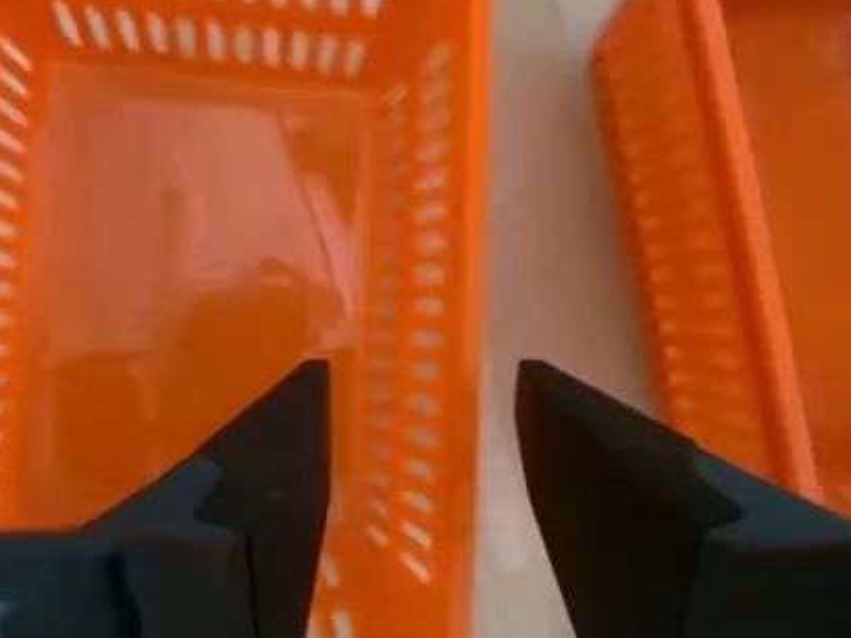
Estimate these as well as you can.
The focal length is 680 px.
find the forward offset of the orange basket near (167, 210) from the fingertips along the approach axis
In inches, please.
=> 3.5 in.
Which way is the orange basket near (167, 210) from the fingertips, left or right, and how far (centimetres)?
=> Left 6.5 cm.
